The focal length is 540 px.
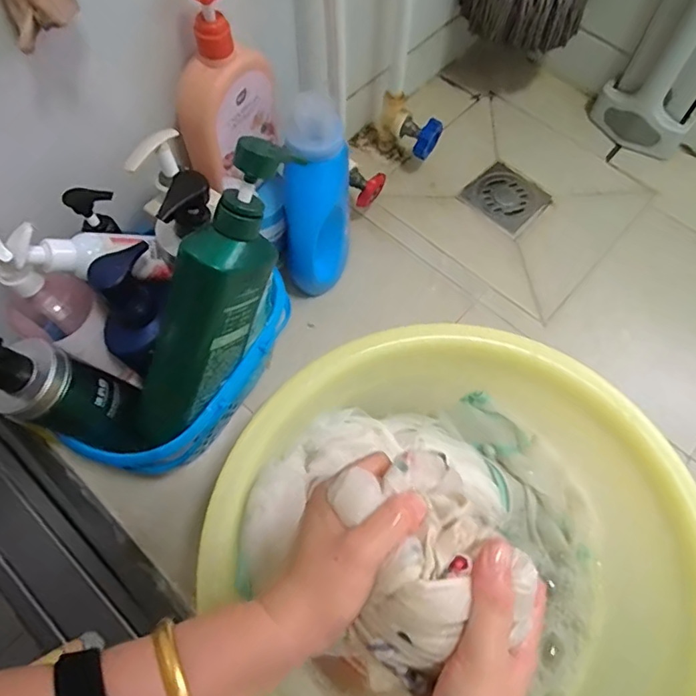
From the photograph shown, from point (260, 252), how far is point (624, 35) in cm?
67.9

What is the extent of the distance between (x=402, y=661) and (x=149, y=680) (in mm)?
132

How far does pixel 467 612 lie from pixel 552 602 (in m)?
0.283

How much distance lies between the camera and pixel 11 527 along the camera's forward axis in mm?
569

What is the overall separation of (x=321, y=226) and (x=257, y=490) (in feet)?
0.933

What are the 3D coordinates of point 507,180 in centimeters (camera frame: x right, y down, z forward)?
(23.7, -25.0, 79.9)

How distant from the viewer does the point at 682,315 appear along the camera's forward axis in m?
0.699

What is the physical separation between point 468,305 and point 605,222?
24.7 cm

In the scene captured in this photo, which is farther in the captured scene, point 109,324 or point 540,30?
point 540,30

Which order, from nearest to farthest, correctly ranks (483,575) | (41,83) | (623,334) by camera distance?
(483,575)
(41,83)
(623,334)

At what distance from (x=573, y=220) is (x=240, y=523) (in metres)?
0.613

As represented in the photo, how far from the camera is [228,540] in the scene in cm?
41.3

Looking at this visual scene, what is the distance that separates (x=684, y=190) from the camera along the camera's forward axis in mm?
786

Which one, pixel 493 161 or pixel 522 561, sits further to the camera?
pixel 493 161

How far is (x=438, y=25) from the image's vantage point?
78.8 cm

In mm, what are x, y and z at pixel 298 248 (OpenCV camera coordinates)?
(-55, -110, 595)

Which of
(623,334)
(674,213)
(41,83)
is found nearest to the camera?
(41,83)

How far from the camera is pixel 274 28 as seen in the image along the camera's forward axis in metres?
0.529

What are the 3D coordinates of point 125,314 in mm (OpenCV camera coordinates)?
(-186, -28, 450)

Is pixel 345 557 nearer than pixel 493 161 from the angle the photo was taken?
Yes

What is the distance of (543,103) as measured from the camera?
0.855 metres

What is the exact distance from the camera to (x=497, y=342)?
47.1cm

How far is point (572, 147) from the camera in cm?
81.8
